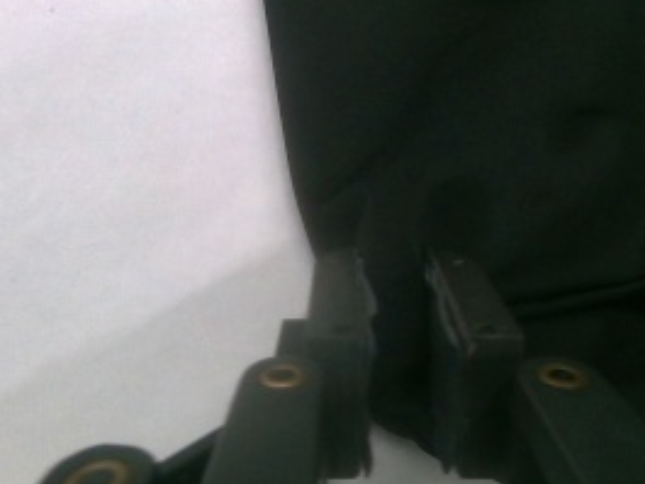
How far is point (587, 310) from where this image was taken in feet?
0.383

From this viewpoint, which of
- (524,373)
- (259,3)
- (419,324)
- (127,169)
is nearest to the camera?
(524,373)

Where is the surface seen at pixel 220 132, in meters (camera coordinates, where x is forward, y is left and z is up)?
(0.127, 0.024, 0.026)

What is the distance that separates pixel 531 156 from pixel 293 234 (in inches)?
2.51

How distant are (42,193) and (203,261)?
1.39 inches

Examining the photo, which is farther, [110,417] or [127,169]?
[127,169]

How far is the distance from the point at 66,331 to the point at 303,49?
0.081 metres

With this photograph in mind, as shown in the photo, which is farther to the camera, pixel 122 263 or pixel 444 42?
pixel 444 42

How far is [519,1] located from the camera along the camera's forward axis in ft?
0.533

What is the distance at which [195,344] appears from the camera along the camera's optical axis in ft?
0.344

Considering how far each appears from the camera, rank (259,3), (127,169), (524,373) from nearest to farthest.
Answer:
(524,373)
(127,169)
(259,3)

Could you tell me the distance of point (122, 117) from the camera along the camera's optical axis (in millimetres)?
122

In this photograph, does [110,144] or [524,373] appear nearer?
[524,373]

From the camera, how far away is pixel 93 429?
9.4 centimetres

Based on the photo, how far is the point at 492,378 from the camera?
0.234 ft

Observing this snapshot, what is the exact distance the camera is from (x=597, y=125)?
0.149 m

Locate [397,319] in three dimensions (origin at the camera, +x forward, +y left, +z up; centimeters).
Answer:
(9.5, -1.4, -1.4)

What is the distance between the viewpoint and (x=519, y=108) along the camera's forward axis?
13.9cm

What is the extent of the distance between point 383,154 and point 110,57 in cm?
6.9

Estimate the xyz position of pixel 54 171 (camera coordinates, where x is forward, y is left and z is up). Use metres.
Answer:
(0.113, 0.056, 0.015)

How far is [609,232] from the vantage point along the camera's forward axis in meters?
0.130

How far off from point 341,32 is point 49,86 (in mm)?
69

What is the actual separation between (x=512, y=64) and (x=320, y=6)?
0.182 feet
